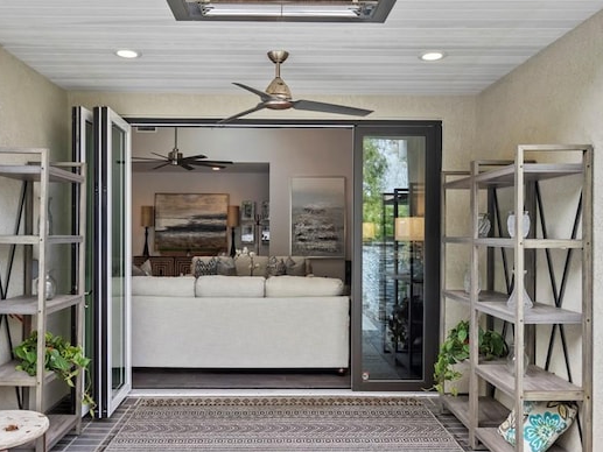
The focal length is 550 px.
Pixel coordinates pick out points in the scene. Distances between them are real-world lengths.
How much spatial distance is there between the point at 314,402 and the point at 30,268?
2.30 metres

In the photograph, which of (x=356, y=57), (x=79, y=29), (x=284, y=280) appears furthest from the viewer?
(x=284, y=280)

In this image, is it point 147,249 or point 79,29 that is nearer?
point 79,29

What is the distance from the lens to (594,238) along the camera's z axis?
284 cm

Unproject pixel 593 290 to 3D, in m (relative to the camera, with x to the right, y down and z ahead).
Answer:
(1.46, 0.32, 2.84)

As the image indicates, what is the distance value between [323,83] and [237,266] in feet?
14.5

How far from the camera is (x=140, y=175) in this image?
9584mm

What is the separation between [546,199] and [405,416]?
1.81 meters

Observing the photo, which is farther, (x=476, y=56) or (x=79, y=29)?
(x=476, y=56)

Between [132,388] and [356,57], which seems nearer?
[356,57]

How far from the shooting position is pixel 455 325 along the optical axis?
4556 millimetres

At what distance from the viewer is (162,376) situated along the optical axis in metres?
4.94

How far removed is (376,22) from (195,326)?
10.3 ft

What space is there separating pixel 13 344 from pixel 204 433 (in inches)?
53.0

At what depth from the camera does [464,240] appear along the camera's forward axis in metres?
3.78

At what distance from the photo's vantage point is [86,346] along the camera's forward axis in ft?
13.0

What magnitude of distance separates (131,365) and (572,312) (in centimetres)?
338

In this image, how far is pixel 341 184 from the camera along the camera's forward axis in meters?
9.05

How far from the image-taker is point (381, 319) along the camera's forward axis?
4663mm

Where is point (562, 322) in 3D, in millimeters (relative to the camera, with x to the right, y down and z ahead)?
(1334, 493, 2894)

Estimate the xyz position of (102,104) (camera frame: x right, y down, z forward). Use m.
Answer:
(-1.61, -0.98, 4.41)

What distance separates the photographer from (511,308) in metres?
3.12

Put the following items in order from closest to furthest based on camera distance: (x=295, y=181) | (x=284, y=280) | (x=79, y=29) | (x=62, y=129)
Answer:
1. (x=79, y=29)
2. (x=62, y=129)
3. (x=284, y=280)
4. (x=295, y=181)
